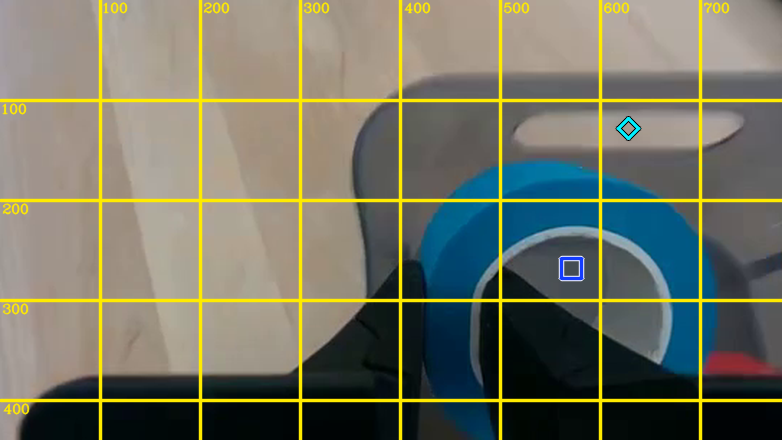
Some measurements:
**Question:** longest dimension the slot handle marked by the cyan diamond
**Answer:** 92 mm

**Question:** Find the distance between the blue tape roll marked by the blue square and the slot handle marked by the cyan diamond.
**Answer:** 112 mm

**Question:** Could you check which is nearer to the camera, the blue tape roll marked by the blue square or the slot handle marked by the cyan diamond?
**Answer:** the blue tape roll

